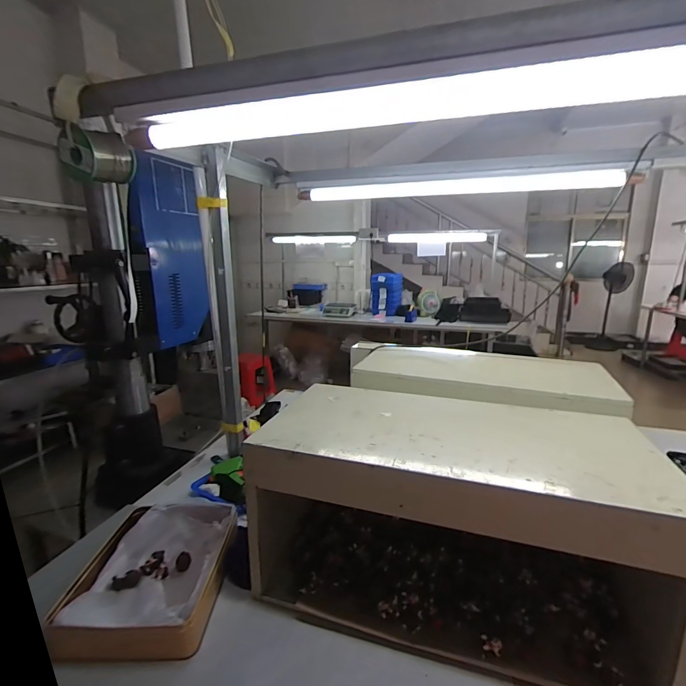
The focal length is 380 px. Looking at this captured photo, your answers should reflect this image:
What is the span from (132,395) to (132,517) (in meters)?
0.39

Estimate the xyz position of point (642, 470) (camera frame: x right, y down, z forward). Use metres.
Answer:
(0.394, 0.168, 0.500)

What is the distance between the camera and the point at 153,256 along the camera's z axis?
964 millimetres

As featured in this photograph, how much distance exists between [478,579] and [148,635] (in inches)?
19.65

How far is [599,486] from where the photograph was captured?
46.2 centimetres

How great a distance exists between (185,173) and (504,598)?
1.19 metres

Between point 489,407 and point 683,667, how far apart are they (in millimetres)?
385

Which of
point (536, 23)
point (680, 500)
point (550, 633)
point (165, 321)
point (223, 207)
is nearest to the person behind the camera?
point (536, 23)

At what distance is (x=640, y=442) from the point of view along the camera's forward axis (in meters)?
0.56

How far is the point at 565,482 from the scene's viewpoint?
1.536 feet

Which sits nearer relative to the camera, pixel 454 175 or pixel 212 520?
pixel 212 520

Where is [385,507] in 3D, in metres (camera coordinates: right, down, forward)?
(0.057, 0.219, 0.506)

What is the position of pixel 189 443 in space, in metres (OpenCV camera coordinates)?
(-0.489, 0.321, 1.214)

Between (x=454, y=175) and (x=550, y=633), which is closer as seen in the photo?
(x=550, y=633)

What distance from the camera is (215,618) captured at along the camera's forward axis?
1.898 feet

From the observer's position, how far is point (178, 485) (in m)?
0.93

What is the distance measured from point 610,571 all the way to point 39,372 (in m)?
2.16

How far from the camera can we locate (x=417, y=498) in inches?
20.01

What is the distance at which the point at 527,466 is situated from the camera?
0.50m

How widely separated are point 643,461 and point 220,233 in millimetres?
869

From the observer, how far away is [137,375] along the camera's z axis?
0.97 m

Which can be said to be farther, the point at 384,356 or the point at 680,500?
the point at 384,356

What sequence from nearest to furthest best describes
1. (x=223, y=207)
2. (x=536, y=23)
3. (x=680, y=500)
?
(x=536, y=23) → (x=680, y=500) → (x=223, y=207)
